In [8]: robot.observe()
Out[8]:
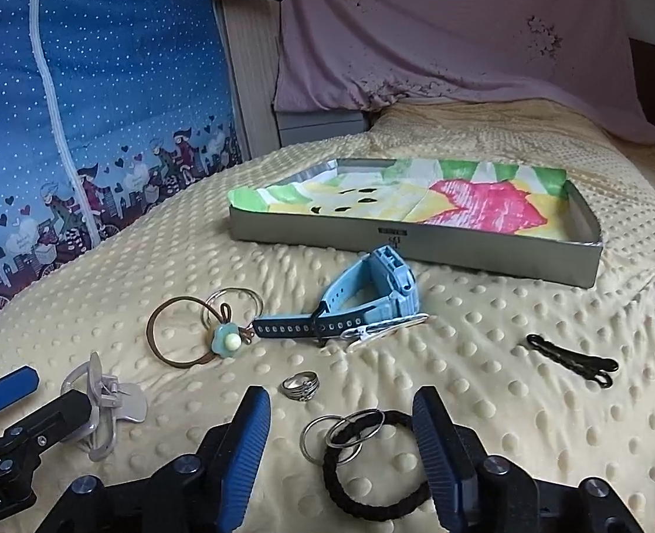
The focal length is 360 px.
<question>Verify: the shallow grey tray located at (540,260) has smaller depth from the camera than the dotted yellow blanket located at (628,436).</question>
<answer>No.</answer>
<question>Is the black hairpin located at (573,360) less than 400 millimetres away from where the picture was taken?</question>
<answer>Yes.</answer>
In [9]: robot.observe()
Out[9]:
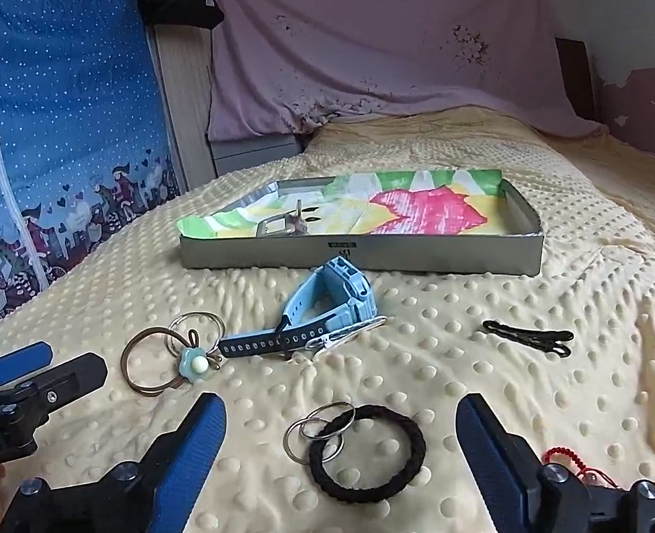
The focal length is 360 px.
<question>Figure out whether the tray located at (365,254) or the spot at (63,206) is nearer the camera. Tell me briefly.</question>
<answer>Closer: the tray located at (365,254)</answer>
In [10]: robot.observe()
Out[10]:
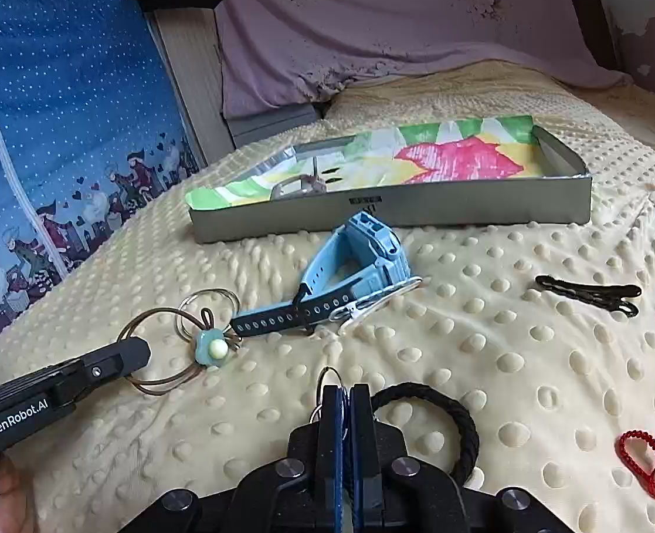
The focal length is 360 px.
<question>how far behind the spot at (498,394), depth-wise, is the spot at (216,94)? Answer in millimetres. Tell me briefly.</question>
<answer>1367 millimetres farther.</answer>
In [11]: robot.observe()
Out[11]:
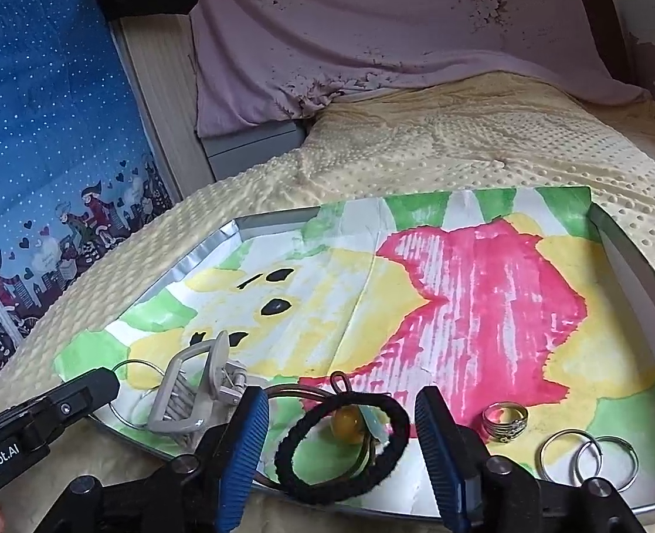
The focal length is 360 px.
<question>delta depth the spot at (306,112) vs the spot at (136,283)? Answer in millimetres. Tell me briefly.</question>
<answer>Depth difference is 889 millimetres.</answer>
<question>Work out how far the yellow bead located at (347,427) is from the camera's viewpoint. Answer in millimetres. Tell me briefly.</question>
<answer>The yellow bead located at (347,427) sits about 142 millimetres away.</answer>
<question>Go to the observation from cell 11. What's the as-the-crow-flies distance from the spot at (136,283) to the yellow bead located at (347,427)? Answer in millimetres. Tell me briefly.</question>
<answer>My estimate is 300 millimetres.</answer>
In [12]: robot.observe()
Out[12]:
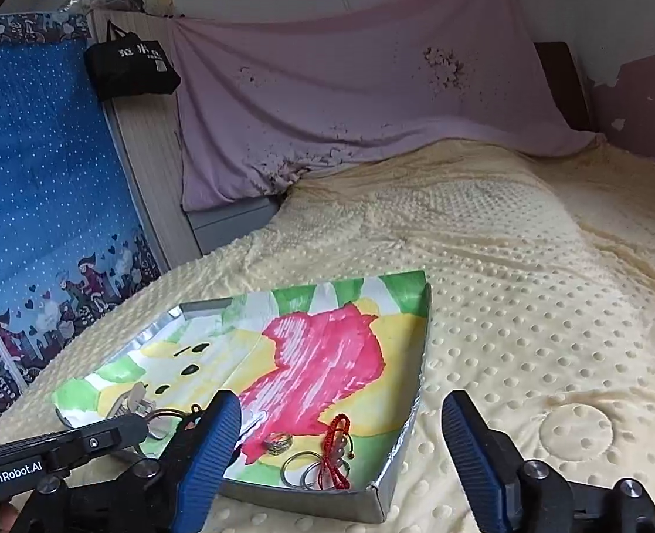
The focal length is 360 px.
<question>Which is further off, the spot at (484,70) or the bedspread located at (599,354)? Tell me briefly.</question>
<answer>The spot at (484,70) is farther.</answer>
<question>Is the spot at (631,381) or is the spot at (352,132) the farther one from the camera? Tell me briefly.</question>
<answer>The spot at (352,132), I'd say.</answer>
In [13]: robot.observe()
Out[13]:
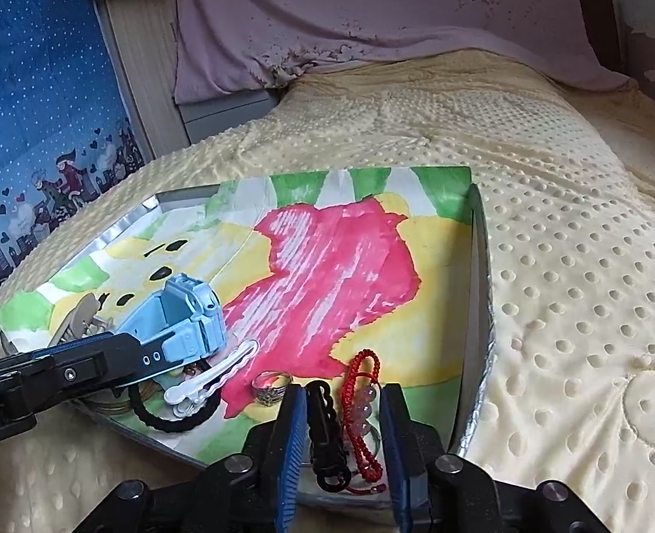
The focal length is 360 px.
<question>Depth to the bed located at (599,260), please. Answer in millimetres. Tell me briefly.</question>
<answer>200 millimetres.</answer>
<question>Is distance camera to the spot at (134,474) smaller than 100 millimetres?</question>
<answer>No.</answer>
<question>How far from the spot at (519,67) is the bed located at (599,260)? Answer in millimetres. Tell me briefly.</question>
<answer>Somewhere around 972 millimetres.</answer>
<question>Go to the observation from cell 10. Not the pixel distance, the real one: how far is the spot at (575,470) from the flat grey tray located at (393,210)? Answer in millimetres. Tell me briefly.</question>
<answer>It comes to 202 millimetres.</answer>
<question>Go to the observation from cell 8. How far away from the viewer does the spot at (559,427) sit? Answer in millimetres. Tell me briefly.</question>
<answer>It's 127 millimetres away.</answer>
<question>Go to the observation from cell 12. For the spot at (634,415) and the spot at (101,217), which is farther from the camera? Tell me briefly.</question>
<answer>Looks like the spot at (101,217).</answer>
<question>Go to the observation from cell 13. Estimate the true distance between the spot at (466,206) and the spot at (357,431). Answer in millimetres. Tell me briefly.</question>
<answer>Looks like 194 millimetres.</answer>
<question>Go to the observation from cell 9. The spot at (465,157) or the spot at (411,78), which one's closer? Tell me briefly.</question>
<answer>It's the spot at (465,157).</answer>
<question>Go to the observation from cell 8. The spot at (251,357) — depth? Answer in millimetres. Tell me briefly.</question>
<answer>The depth is 223 millimetres.</answer>
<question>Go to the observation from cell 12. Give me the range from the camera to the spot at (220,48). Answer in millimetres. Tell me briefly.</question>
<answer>1576 millimetres.</answer>
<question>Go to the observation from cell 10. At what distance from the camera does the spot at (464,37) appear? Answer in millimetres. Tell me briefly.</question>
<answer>Close to 1324 millimetres.</answer>
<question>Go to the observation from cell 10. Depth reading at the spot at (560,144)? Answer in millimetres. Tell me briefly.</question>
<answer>Maybe 285 millimetres.</answer>
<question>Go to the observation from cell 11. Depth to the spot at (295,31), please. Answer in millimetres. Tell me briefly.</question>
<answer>Roughly 1267 millimetres from the viewpoint.</answer>
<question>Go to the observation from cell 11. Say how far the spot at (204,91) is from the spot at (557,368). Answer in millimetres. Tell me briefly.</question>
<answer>That's roughly 1560 millimetres.</answer>
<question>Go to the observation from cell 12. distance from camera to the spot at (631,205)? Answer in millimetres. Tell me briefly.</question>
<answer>That's 591 millimetres.</answer>
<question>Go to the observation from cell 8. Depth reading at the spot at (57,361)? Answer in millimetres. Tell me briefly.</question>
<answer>Estimated at 224 millimetres.</answer>
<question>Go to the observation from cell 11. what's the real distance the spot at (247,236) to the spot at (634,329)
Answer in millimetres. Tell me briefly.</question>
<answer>Just about 349 millimetres.</answer>
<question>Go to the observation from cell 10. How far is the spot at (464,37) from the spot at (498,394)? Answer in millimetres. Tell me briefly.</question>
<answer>My estimate is 1731 millimetres.</answer>
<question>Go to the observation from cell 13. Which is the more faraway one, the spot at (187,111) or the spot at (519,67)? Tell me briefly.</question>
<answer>The more distant is the spot at (187,111).</answer>
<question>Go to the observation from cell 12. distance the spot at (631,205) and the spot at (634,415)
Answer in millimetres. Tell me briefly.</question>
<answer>About 698 millimetres.</answer>
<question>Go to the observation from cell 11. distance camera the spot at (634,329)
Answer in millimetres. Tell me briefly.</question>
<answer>Maybe 149 millimetres.</answer>
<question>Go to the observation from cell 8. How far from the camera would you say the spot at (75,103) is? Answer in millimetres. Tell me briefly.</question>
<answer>713 millimetres from the camera.</answer>
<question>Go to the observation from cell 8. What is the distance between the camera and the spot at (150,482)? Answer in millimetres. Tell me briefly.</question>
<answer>65 millimetres from the camera.</answer>
